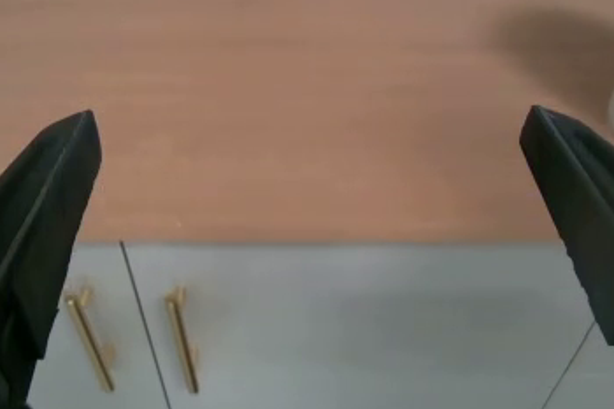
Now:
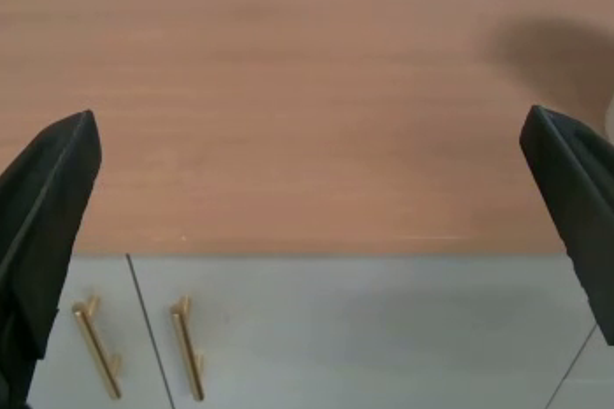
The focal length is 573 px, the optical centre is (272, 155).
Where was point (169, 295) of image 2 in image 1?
[164, 285]
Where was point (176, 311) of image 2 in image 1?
[171, 301]
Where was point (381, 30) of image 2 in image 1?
[381, 20]
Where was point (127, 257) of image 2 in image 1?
[121, 244]
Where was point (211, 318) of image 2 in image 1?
[207, 309]
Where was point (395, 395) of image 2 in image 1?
[394, 390]
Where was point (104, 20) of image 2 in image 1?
[100, 9]
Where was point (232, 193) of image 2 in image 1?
[229, 181]
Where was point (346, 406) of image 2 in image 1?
[344, 401]
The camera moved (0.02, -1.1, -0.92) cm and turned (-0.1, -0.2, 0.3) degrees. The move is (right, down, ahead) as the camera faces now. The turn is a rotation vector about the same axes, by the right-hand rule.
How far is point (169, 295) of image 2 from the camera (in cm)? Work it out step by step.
In image 1: (164, 285)
Lens distortion: small
Corrected for the turn = (164, 285) rotated by (0.1, 0.2, -0.3) degrees = (167, 284)
Parallax in y = 284 - 295 = -11 px
Pixels from centre = 284 - 155 = 129 px
Depth = (focal length * move down - pixels from centre * move ahead) / parallax = (573 * (-1.1) - 129 * (-0.92)) / (-11) = (-630.3 - (-118.68)) / (-11) = -511.62 / (-11) = 46.5 cm
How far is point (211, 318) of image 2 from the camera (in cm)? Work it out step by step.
In image 1: (207, 309)
Lens distortion: small
Corrected for the turn = (207, 309) rotated by (0.1, 0.2, -0.3) degrees = (210, 308)
Parallax in y = 308 - 318 = -10 px
Pixels from centre = 308 - 155 = 153 px
Depth = (focal length * move down - pixels from centre * move ahead) / parallax = (573 * (-1.1) - 153 * (-0.92)) / (-10) = (-630.3 - (-140.76)) / (-10) = -489.54 / (-10) = 49.0 cm
